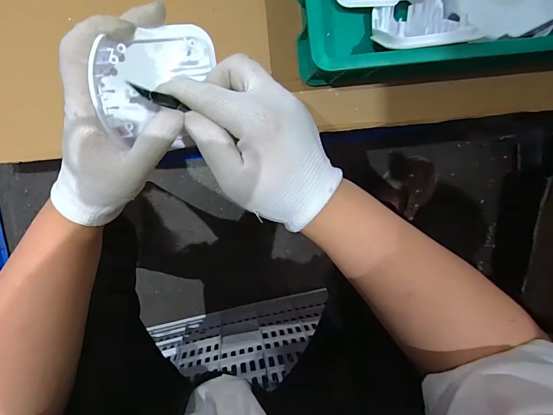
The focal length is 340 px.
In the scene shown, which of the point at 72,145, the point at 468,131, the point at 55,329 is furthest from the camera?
the point at 468,131

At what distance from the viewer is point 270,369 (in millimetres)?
582

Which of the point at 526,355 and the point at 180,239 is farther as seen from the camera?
the point at 180,239

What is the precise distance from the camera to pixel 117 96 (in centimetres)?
21.7

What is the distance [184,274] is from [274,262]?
213 mm

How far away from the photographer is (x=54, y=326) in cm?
25.1

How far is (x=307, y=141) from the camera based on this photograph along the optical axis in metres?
0.221

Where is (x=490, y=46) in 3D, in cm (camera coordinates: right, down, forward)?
(20.1, -15.4, 33.4)

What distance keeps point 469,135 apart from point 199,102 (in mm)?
730

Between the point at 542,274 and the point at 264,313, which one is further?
the point at 264,313

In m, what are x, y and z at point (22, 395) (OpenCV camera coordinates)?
(-0.190, 0.140, 0.241)

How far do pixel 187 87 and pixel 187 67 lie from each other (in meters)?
0.041

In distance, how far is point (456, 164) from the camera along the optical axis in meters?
0.812

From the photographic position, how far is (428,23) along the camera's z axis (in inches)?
14.30

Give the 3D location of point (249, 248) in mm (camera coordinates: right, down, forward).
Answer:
(-66, 91, 776)

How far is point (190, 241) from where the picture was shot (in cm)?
77.1

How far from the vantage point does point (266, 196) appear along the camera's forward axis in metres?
0.216

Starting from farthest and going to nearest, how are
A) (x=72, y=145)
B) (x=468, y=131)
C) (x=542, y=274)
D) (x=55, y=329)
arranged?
(x=468, y=131) > (x=542, y=274) > (x=55, y=329) > (x=72, y=145)

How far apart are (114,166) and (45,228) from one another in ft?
0.281

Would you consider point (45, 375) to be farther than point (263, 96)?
Yes

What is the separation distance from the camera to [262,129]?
202 mm

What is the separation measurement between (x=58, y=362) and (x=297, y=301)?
576 millimetres

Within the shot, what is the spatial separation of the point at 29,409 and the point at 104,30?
0.281 metres
